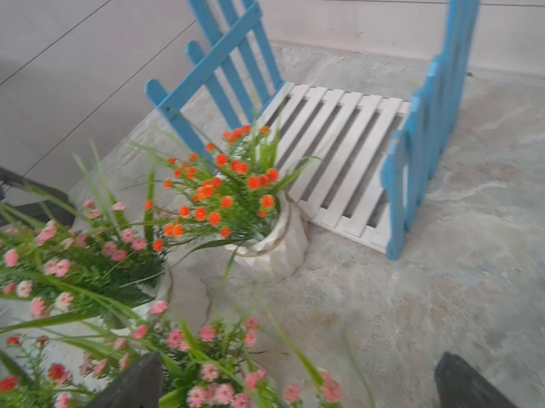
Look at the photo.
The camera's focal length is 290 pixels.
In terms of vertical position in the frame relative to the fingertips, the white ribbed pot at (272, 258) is further up.
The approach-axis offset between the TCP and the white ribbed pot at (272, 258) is 187 millimetres.
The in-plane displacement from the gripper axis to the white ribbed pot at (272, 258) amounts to 30 millimetres to the left and 101 millimetres down.
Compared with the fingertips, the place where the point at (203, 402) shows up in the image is lower.
